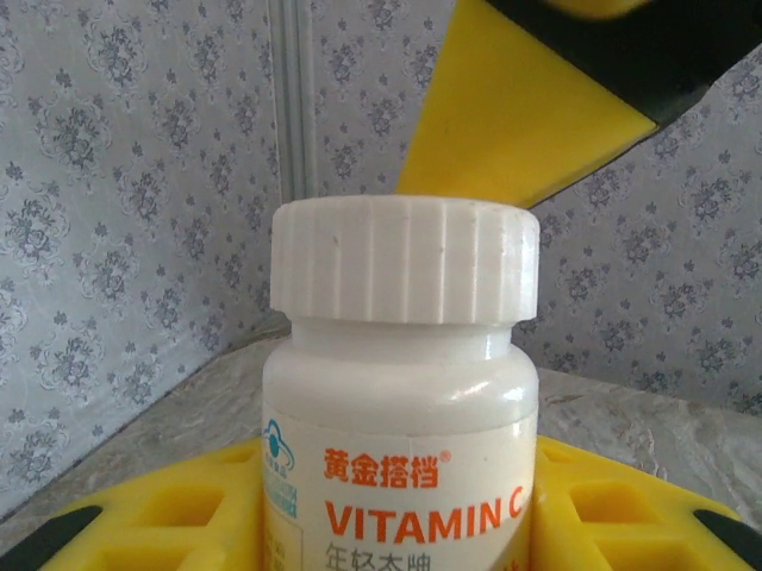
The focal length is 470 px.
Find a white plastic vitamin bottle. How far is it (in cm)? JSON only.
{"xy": [400, 415], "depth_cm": 5.5}
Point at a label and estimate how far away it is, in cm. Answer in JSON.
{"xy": [358, 502], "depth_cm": 5.6}
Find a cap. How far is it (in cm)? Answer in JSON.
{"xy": [395, 258], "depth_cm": 5.5}
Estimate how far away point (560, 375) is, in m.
0.597
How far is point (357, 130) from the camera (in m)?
0.652
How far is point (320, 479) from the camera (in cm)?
5.8
